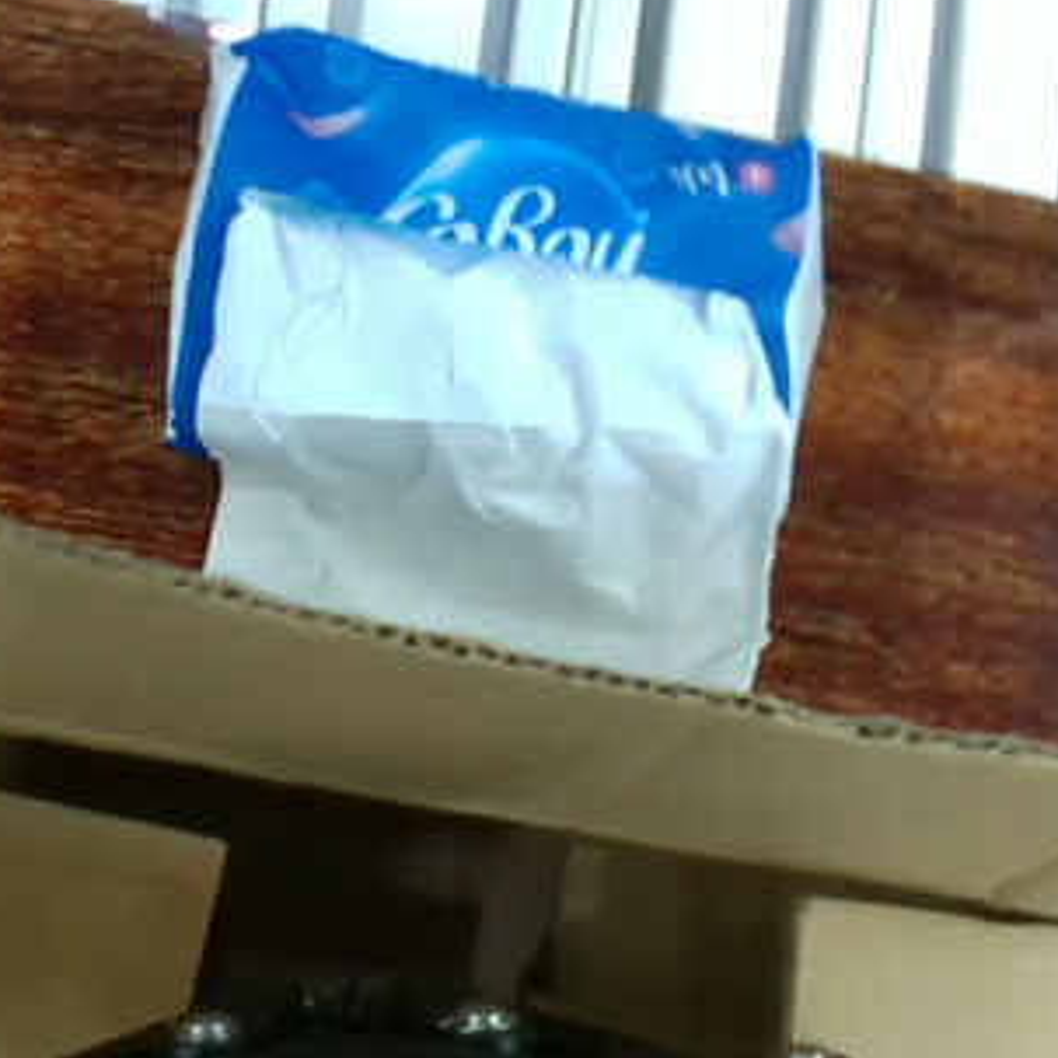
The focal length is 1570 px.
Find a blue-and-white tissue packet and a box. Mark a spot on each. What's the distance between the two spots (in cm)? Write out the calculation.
Blue-and-white tissue packet: pixel (501, 270), depth ≈ 34.8 cm
Box: pixel (850, 885), depth ≈ 25.0 cm
Gap across the image ≈ 12.6 cm
Depth gap = 34.8 - 25.0 = 9.8 cm
Total distance = √(gap across the image² + depth gap²) = √(12.6² + 9.8²) = 16.0 cm
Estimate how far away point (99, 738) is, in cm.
23.6
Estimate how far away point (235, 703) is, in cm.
21.4
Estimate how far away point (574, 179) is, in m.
0.352
